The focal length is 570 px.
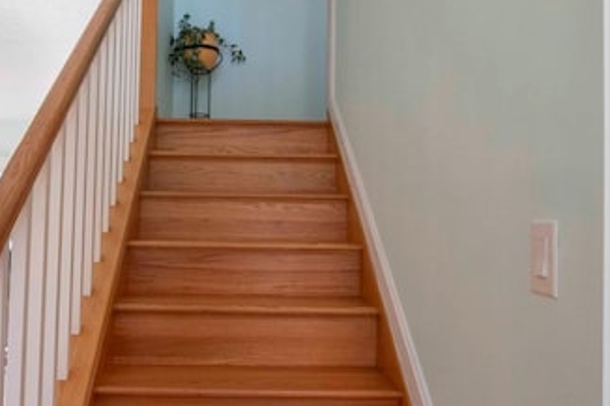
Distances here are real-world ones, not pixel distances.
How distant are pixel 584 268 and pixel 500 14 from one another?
0.54 m

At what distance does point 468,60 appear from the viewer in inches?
50.9

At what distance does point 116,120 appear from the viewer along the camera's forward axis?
206cm

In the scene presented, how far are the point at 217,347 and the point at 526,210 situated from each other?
1.16 metres

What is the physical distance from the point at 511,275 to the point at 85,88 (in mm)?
1146

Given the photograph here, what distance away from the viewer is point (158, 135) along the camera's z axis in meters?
2.93

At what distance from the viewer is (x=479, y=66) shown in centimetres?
124

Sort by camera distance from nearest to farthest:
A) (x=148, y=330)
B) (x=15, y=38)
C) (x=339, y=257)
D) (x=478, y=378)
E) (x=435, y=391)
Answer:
(x=478, y=378) < (x=435, y=391) < (x=148, y=330) < (x=339, y=257) < (x=15, y=38)

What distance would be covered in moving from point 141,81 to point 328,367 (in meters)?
1.70

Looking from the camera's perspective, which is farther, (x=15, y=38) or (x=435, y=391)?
(x=15, y=38)

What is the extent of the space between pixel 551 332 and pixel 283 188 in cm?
186

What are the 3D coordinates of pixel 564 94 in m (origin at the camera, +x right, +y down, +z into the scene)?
(0.40, -0.17, 0.94)

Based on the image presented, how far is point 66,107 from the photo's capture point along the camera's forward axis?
1203 millimetres

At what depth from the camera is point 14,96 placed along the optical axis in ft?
20.5

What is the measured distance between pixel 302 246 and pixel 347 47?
1053mm

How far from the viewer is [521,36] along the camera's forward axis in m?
1.08

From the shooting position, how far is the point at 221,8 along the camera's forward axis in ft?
13.0

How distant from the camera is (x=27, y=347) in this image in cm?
113

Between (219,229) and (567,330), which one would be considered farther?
(219,229)

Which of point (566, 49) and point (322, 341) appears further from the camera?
point (322, 341)

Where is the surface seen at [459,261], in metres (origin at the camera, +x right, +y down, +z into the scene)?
(0.34, 0.13, 1.34)

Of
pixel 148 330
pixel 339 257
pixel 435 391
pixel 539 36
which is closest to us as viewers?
pixel 539 36

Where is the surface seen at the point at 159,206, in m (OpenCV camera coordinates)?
(-0.63, 0.02, 2.39)
